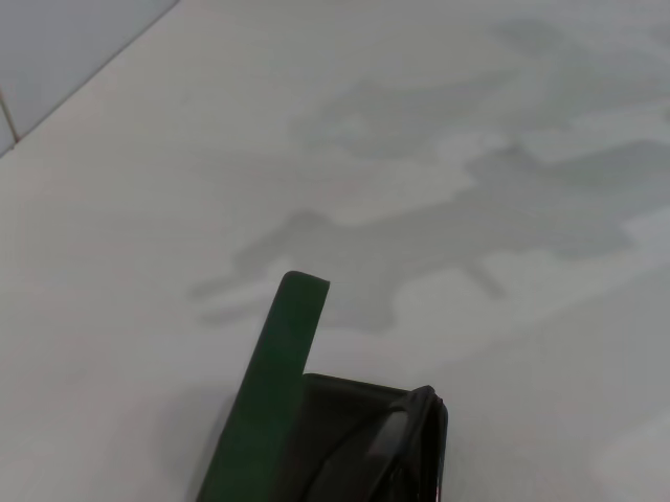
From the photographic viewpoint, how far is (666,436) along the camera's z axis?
0.260 meters

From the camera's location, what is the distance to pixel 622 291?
317 mm

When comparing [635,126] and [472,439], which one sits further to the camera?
[635,126]

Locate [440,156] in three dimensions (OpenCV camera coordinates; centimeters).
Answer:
(7.0, -6.1, 39.8)

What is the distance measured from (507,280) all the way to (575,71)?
0.229 meters

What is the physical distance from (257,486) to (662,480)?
15.5cm

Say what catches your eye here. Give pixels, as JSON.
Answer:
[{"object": "green glasses case", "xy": [274, 382]}, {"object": "dark tray", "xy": [351, 433]}]

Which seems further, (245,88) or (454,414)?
(245,88)

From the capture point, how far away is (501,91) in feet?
1.489

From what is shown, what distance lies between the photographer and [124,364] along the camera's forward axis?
286 millimetres

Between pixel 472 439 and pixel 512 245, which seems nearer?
pixel 472 439

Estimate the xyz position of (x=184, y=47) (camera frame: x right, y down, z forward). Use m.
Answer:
(-0.111, -0.160, 0.498)

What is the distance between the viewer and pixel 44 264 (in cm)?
33.1

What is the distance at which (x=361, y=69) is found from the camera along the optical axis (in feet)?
1.561

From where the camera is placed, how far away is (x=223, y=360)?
28.7 centimetres

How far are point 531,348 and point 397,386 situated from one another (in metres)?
0.066

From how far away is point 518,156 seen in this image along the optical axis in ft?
1.306

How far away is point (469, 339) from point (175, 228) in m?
0.168
